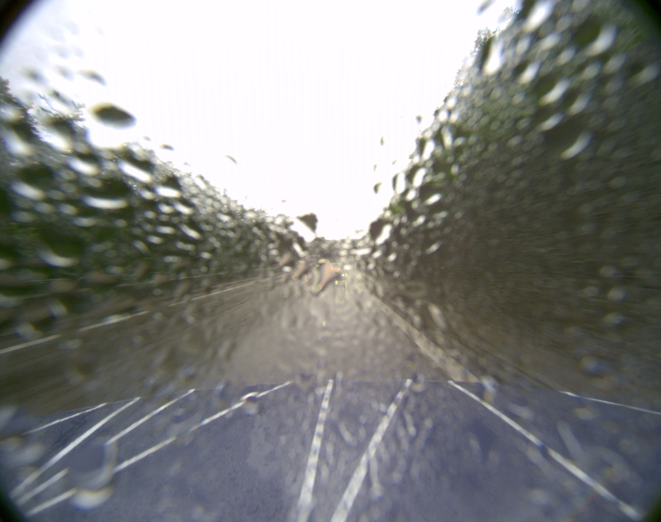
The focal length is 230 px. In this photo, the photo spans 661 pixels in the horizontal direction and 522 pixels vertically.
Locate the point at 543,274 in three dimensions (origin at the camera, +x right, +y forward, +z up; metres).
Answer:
(3.41, 3.73, -0.17)

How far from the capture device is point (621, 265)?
8.86 feet

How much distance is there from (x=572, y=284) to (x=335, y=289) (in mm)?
13491

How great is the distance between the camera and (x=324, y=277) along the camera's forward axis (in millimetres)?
16553

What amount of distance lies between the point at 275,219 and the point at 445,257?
7307 centimetres

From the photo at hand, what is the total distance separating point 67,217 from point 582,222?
87.3 ft

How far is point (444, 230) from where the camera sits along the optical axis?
766 cm

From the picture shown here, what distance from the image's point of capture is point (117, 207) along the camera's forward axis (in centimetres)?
1941

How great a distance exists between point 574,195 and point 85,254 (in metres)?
23.0

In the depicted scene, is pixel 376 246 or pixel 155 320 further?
pixel 376 246

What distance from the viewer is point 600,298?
9.45 feet

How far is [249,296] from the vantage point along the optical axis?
1153 centimetres

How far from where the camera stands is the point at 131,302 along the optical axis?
358 inches

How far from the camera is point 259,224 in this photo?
196 ft

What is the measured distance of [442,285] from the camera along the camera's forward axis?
6870 mm

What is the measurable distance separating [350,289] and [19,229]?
1712 cm

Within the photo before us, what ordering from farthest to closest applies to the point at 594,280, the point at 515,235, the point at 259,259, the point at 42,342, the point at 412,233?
the point at 259,259 > the point at 412,233 > the point at 42,342 > the point at 515,235 > the point at 594,280

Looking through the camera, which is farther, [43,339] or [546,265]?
[43,339]

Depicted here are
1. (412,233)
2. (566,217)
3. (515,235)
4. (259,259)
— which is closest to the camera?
(566,217)

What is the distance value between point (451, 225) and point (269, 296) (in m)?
8.68

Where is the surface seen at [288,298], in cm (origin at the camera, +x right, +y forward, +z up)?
(-197, 1063, -160)

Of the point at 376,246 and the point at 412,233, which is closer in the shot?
the point at 412,233

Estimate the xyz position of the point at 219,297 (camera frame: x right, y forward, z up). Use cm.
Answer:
(-559, 1155, -169)
